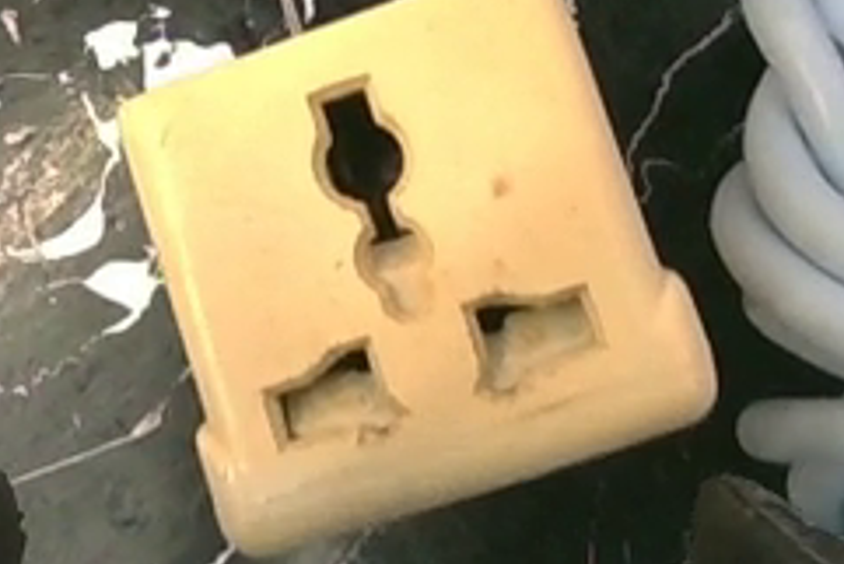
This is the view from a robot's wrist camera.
What's the actual width across the beige adapter? [cm] Number only.
4.3
Where along the depth axis is the beige adapter, counting from the camera? [cm] Number only.
12.3
